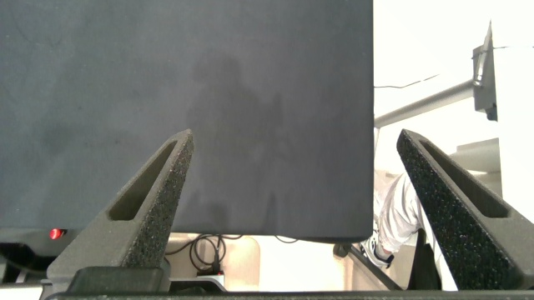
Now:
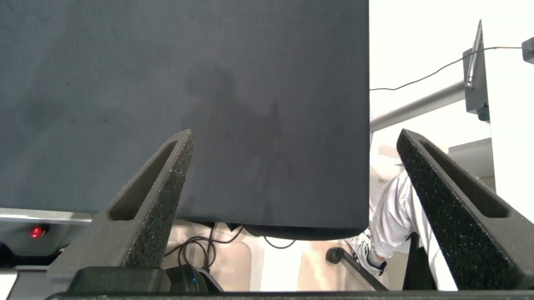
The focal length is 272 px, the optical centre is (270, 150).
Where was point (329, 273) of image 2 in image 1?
[337, 266]
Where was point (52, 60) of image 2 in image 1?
[64, 85]
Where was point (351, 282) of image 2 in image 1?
[358, 274]
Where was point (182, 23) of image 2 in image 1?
[186, 41]
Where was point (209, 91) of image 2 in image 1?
[215, 107]
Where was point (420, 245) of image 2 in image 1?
[426, 241]
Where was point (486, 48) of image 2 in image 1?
[495, 48]
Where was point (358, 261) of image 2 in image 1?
[365, 254]
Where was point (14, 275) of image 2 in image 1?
[40, 288]
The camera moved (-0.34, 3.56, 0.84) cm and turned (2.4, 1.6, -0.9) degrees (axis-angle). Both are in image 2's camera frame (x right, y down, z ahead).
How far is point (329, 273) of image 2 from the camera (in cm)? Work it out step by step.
In image 1: (337, 266)
Lens distortion: small
With the camera's turn undone = (337, 266) rotated by (-2.4, -1.6, 0.9) degrees = (328, 280)
Shift in y = 280 - 273 = 7 px, too small to triangulate
Estimated depth ≈ 118.9 cm
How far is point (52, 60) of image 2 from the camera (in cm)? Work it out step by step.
In image 1: (64, 85)
Lens distortion: small
With the camera's turn undone = (64, 85) rotated by (-2.4, -1.6, 0.9) degrees = (55, 92)
Shift in y = 92 - 60 = 32 px
Pixels from centre = 92 - 150 = -58 px
Depth = (focal length × move down - pixels from centre × move ahead) / shift = (272 × 3.56 - (-58) × 0.84) / 32 = (968.32 - (-48.72)) / 32 = 1017.04 / 32 = 31.8 cm
